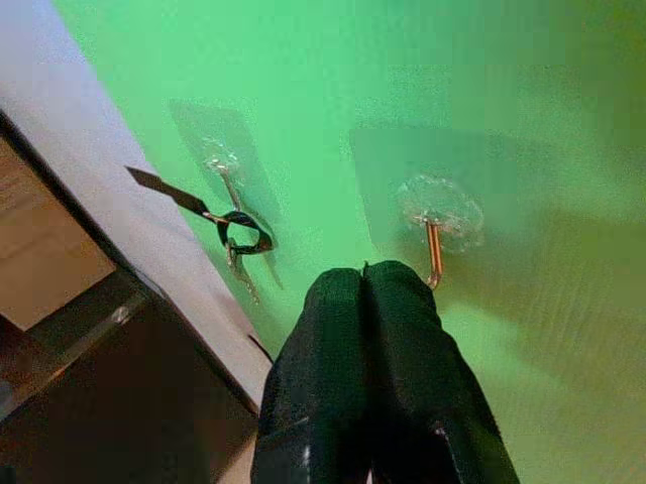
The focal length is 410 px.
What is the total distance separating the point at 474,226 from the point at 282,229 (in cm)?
9.3

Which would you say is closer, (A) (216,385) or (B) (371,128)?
(B) (371,128)

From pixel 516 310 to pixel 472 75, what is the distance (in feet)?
0.215

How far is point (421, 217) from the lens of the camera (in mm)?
110

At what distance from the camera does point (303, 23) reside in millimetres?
93

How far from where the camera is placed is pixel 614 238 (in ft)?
0.258

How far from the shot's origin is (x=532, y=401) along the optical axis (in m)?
0.134

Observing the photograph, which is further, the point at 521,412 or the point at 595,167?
the point at 521,412

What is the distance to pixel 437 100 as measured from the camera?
0.083m

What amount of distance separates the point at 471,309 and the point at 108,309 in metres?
0.641

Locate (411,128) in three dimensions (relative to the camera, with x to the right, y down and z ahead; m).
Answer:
(0.020, -0.025, 0.092)

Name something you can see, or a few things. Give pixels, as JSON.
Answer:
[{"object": "clear stick-on hook", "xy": [435, 214]}]

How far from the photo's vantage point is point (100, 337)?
59.7 cm

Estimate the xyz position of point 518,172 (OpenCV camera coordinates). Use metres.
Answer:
(0.039, -0.013, 0.082)

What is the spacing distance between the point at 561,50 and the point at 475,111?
0.018 metres

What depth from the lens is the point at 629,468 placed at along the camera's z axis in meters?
0.123

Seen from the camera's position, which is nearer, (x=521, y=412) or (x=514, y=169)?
(x=514, y=169)

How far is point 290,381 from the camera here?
6.6 centimetres
